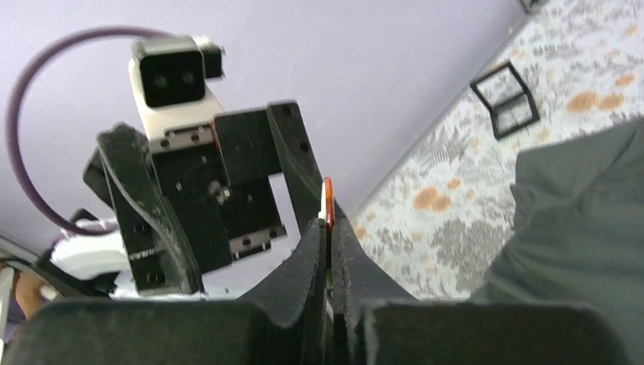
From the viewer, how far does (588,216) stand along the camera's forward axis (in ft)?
1.459

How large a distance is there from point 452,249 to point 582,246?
0.168m

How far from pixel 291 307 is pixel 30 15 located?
2.540 feet

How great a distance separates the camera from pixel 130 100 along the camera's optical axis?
0.717 meters

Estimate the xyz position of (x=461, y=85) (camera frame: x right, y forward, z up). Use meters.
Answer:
(0.305, 0.886, 0.212)

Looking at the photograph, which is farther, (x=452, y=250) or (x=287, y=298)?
(x=452, y=250)

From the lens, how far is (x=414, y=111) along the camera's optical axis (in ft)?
2.878

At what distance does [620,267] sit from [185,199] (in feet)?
1.328

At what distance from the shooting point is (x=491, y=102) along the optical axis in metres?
0.711

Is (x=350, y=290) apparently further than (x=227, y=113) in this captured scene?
No

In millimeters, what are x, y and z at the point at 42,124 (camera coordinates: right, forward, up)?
(-466, 691, 97)

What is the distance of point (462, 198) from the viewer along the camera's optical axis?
24.15 inches

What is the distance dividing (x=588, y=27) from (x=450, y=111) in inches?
10.17

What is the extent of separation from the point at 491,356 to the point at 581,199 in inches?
20.36

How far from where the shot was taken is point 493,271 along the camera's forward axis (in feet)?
1.547

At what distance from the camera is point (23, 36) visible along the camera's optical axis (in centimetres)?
64.7

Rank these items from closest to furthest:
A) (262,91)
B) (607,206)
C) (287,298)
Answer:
1. (287,298)
2. (607,206)
3. (262,91)

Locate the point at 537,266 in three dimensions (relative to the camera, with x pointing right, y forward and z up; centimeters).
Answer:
(23.8, 44.6, -9.2)

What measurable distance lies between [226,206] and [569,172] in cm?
42.8

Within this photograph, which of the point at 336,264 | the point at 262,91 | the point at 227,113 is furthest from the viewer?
the point at 262,91

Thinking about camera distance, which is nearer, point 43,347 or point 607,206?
point 43,347

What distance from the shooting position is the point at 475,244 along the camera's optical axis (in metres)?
0.542

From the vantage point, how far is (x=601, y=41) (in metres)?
0.603
